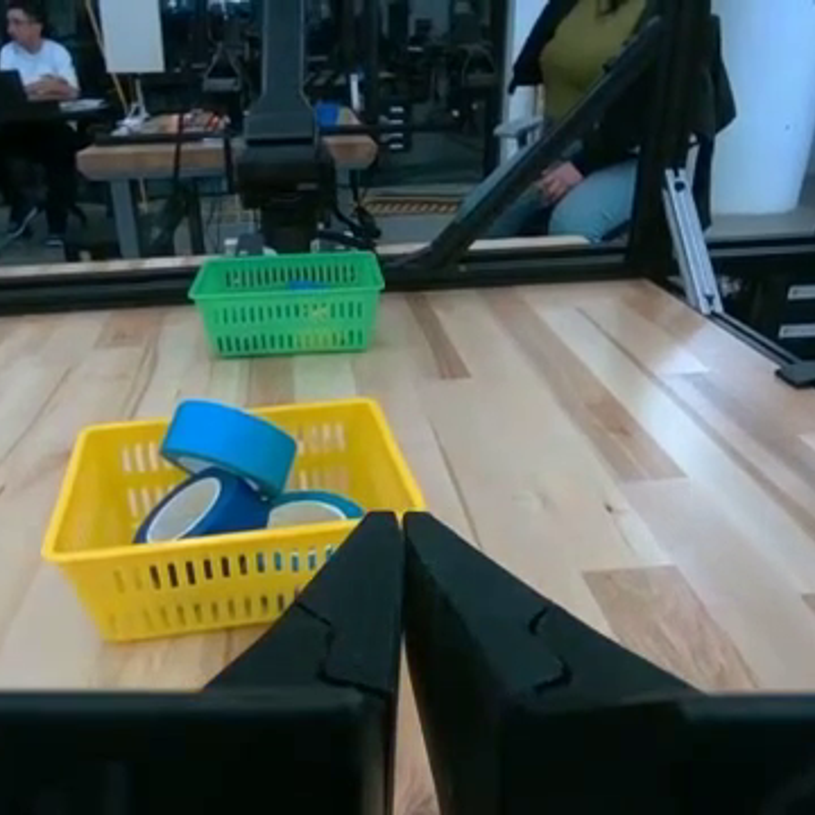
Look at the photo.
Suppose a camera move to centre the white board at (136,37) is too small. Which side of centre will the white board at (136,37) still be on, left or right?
left

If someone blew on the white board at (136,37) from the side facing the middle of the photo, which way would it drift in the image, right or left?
left

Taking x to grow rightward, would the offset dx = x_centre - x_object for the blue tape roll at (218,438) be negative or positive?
positive

